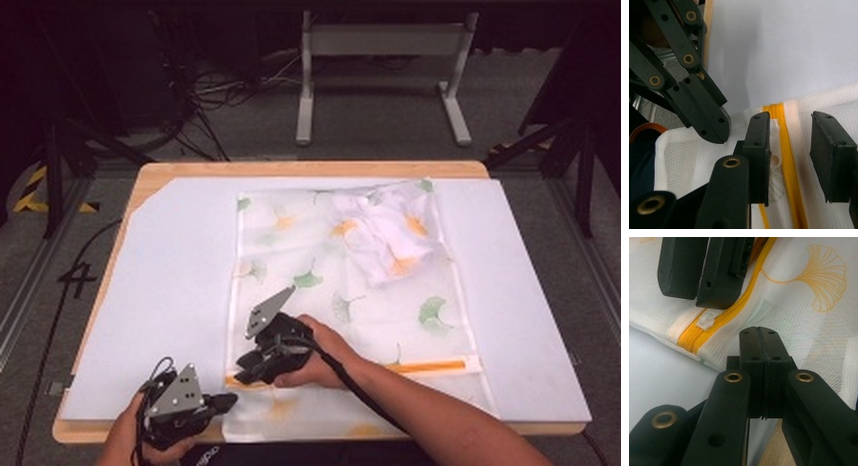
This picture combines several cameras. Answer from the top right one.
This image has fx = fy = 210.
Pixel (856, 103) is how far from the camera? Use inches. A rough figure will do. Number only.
4
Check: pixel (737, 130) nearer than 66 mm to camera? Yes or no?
No
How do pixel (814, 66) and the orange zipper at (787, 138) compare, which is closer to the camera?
orange zipper at (787, 138)
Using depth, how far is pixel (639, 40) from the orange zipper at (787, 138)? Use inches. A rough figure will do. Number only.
4
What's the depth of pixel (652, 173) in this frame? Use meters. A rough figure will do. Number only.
0.21
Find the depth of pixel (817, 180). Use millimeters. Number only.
98
